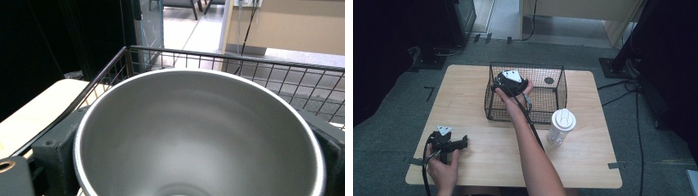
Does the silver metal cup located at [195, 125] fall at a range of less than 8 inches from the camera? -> Yes.
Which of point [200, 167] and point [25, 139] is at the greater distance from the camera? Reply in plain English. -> Of point [200, 167] and point [25, 139], the more distant from the viewpoint is point [25, 139].
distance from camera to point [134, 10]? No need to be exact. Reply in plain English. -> The camera sees point [134, 10] at a depth of 46 inches.
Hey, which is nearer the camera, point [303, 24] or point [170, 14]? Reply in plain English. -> Looking at point [303, 24] and point [170, 14], what sits nearer the lens is point [303, 24].
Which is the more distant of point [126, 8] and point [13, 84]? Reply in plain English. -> Of point [126, 8] and point [13, 84], the one farther from the camera is point [126, 8].
